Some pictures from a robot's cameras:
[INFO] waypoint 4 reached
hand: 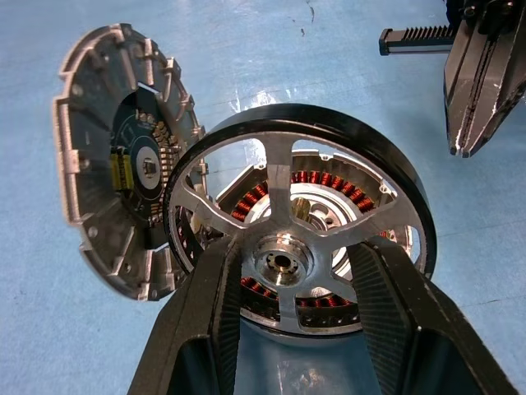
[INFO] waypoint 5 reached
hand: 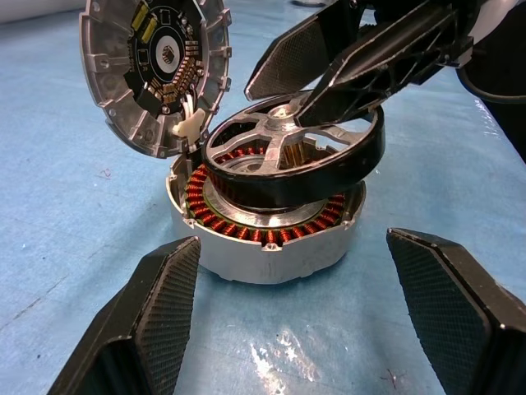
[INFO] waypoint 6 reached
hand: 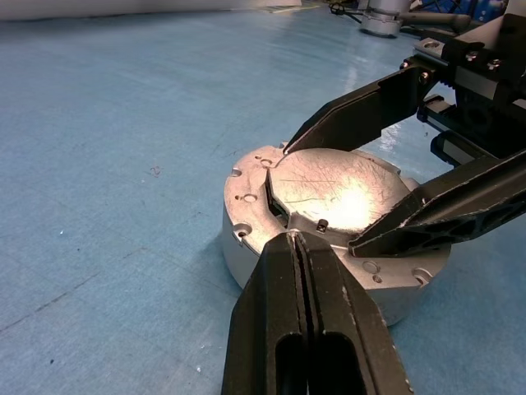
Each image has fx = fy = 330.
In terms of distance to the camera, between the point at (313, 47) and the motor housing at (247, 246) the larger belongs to the point at (313, 47).
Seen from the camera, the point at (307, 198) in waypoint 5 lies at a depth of 12.4 centimetres.
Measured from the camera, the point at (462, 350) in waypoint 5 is 6.9 centimetres away.
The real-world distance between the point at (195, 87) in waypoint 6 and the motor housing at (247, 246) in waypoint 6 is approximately 24.9 centimetres.
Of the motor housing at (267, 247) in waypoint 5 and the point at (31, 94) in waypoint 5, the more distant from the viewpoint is the point at (31, 94) in waypoint 5.
